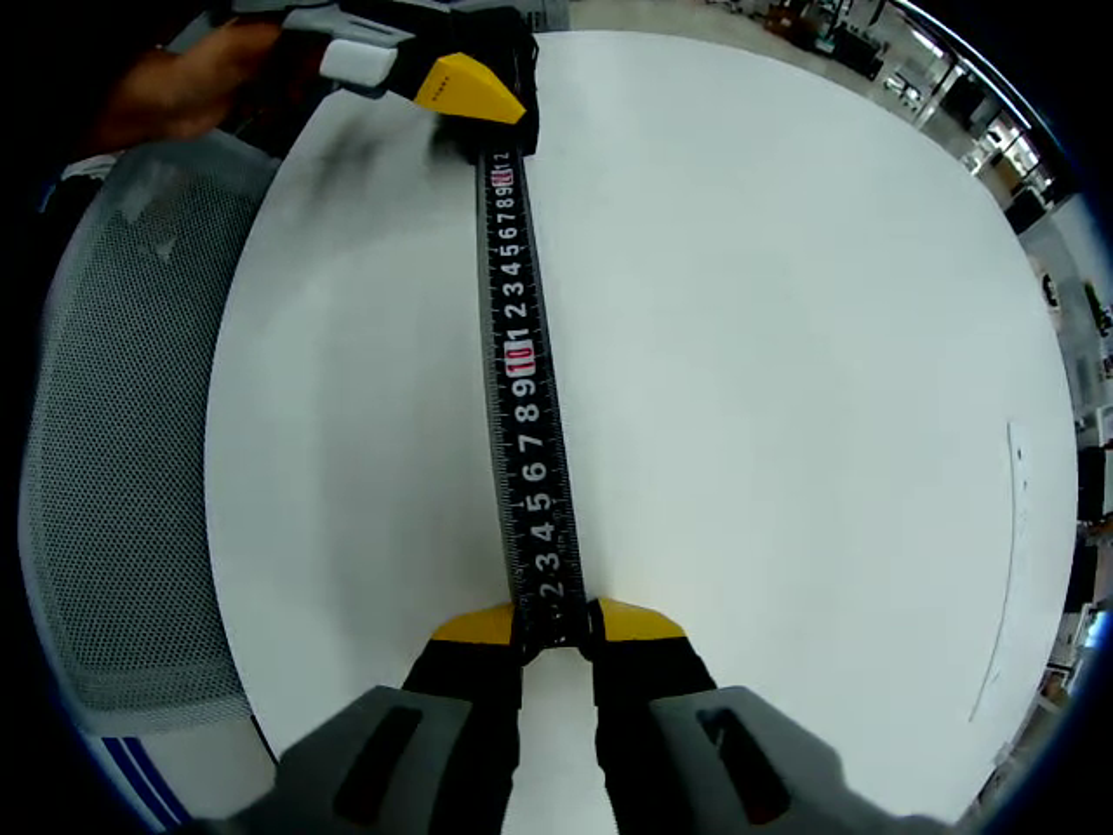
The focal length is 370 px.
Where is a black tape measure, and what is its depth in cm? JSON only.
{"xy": [524, 409], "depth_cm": 11.6}
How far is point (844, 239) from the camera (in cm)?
14.9
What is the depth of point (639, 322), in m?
0.142
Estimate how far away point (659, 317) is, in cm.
14.2
